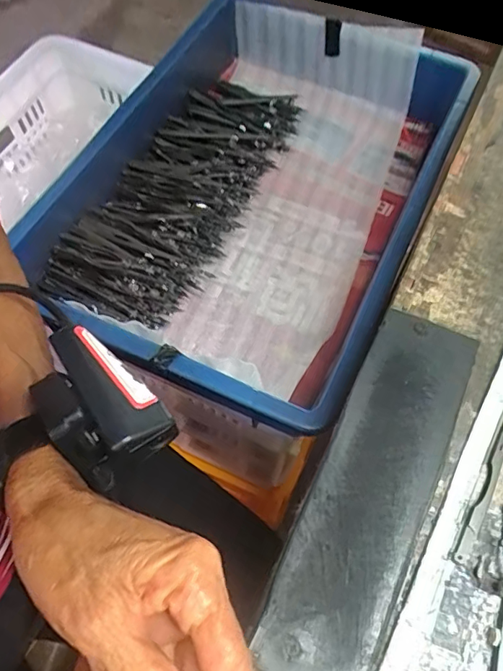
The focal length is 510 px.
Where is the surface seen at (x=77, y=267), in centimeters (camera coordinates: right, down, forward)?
(-14.4, -5.6, 42.8)

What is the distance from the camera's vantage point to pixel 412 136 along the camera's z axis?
1.693ft

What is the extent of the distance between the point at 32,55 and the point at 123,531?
1.984ft

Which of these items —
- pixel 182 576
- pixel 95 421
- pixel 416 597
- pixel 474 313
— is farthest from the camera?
pixel 474 313

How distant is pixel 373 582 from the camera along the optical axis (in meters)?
0.244

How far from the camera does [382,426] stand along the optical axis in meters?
0.282

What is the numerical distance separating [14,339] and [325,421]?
189 mm

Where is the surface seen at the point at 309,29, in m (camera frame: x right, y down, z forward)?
(0.058, -0.300, 0.518)

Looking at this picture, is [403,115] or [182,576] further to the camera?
[403,115]

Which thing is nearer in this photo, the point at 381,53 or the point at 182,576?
the point at 182,576

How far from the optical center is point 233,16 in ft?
1.817

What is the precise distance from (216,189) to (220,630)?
1.216 feet

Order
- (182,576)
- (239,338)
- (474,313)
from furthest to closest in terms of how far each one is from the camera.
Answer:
(239,338), (474,313), (182,576)

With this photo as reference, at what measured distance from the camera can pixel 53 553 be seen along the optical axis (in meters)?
0.182

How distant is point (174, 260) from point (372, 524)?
10.26 inches

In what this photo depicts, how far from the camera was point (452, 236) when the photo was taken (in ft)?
1.167

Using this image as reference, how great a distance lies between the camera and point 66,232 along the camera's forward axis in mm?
439

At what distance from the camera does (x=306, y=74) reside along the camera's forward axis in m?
0.555

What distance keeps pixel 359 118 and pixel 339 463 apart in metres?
0.398

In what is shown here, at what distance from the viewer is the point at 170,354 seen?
355 mm

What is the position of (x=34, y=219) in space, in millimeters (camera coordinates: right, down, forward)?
(-177, -93, 423)

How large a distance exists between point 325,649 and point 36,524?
0.144 meters

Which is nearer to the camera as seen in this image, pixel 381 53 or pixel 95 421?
pixel 95 421
